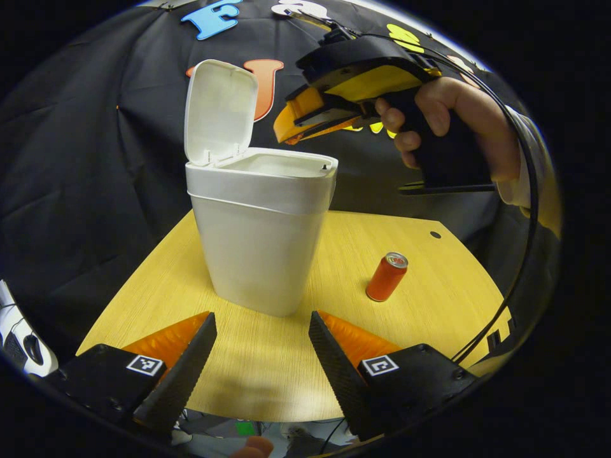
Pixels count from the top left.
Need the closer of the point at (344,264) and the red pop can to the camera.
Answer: Looking at the point at (344,264) and the red pop can, what sits nearer the lens is the red pop can.
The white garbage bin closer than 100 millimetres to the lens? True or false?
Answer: false
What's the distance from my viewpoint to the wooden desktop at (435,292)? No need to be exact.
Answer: From where the picture was taken, the wooden desktop at (435,292) is about 437 millimetres away.
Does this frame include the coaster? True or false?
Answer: false
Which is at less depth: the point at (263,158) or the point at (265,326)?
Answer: Comparing the point at (263,158) and the point at (265,326), the smaller distance from the camera belongs to the point at (265,326).
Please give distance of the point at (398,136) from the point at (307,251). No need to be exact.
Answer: Between the point at (398,136) and the point at (307,251), the distance is 186 millimetres.
